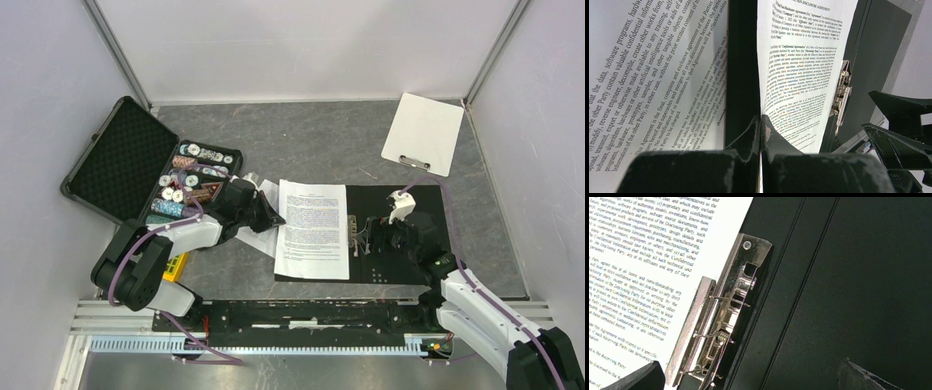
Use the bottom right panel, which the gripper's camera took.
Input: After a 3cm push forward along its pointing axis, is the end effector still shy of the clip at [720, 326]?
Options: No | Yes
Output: Yes
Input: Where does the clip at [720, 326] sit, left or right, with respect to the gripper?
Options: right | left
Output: left
